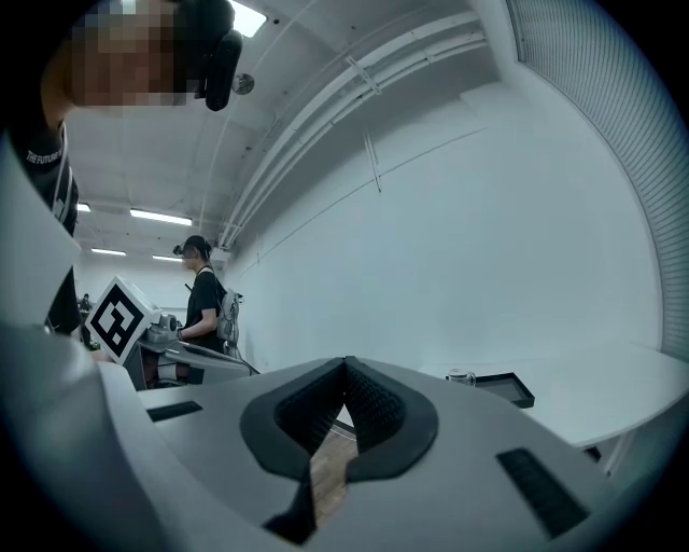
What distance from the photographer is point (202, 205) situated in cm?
215.4

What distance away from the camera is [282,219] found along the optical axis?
220.4 cm

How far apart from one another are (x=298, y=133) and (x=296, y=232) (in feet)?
3.552

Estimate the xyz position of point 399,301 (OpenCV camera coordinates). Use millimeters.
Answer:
(346, 162, 1002)

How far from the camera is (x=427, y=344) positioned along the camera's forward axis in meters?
0.853

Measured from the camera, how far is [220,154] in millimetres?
1915

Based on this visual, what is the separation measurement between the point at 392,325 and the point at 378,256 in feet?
1.586

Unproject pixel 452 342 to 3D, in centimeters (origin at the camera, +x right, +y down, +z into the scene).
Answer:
(58.8, 36.4, 76.4)

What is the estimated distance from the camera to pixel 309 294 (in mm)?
1624

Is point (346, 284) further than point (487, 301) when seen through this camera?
Yes

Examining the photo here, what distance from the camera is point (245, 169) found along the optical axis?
80.12 inches

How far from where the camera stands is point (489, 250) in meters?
0.682

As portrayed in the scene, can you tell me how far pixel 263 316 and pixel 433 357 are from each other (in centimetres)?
240.1

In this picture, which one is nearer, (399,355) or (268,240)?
(399,355)

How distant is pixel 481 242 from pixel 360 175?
1.115 metres

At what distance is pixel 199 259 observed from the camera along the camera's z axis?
2.975ft

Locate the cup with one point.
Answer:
(460,377)
